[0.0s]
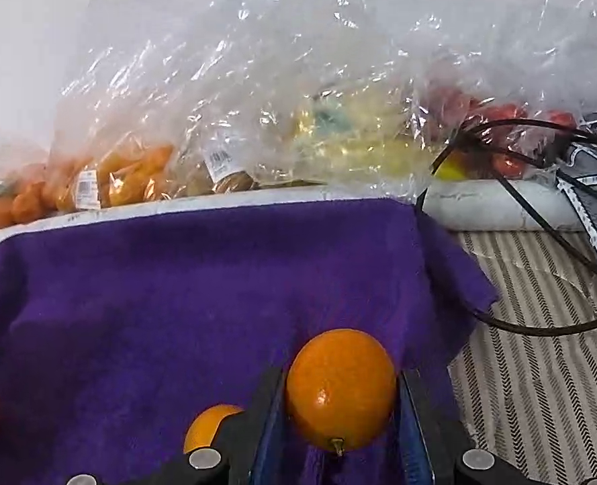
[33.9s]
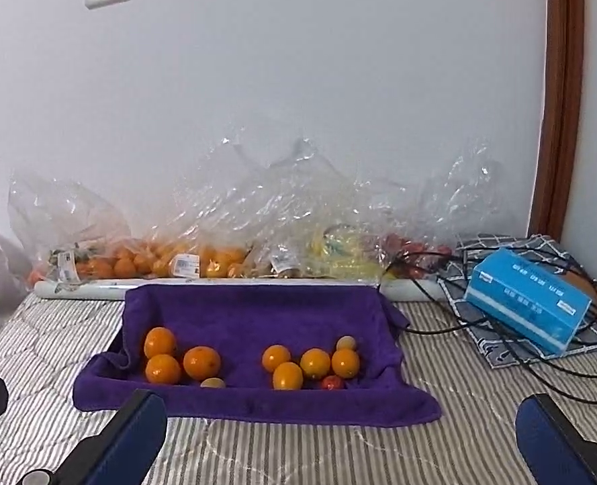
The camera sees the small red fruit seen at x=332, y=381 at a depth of 41.2 centimeters.
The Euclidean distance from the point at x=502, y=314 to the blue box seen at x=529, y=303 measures 4.6 centimeters.
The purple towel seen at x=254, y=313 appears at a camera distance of 56.2 centimeters.
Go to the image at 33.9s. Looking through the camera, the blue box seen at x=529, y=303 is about 44.3 centimeters away.
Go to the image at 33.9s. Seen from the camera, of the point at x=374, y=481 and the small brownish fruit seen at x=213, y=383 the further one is the small brownish fruit seen at x=213, y=383.
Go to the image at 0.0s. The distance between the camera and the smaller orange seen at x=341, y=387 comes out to 10.0 centimeters.
